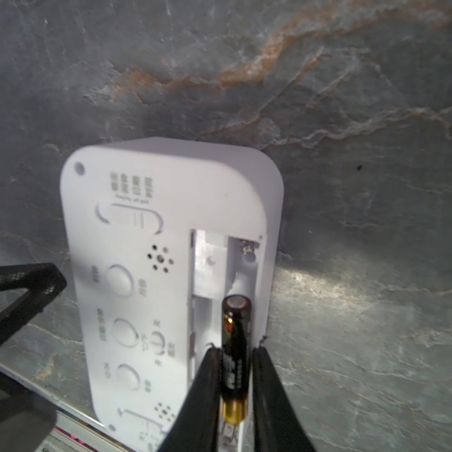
From the end effector fingertips to the black-and-gold battery @ (237, 349) it is 19 mm.
